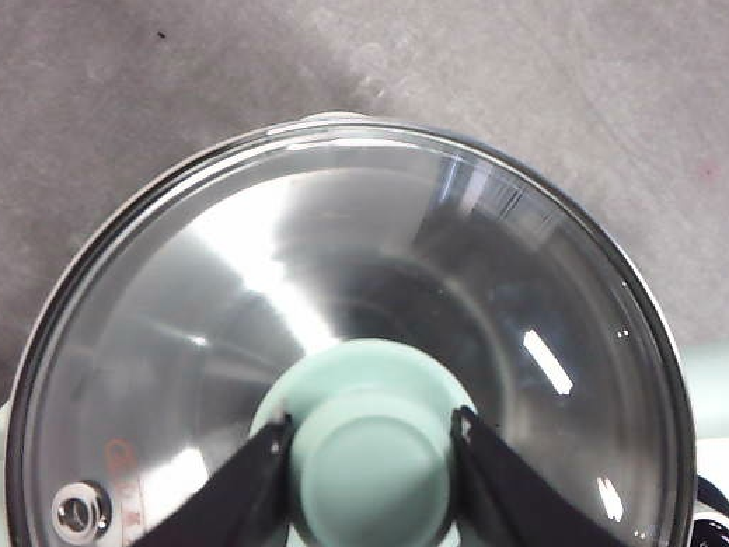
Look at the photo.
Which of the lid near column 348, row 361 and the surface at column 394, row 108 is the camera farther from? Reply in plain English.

Depth comparison of the lid near column 348, row 361 and the surface at column 394, row 108: the farther is the surface at column 394, row 108.

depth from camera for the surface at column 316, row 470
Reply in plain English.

The camera's distance to the surface at column 316, row 470 comes out to 105 mm.

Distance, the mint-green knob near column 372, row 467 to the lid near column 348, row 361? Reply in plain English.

The distance separating the mint-green knob near column 372, row 467 and the lid near column 348, row 361 is roughly 24 mm.

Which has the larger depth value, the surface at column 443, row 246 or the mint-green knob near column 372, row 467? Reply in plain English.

When the surface at column 443, row 246 and the mint-green knob near column 372, row 467 are compared by camera distance, the farther is the surface at column 443, row 246.

